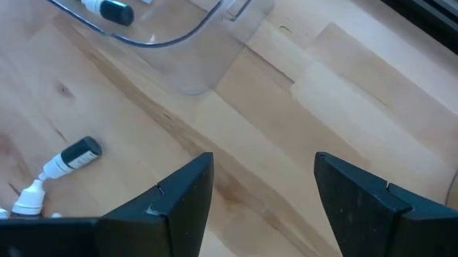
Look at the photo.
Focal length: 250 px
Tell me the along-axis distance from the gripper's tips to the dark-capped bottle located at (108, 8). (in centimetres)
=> roughly 15.7 centimetres
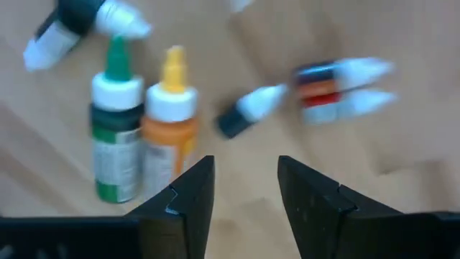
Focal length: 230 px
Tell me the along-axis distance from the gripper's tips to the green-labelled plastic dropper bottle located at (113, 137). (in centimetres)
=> roughly 4.0 centimetres
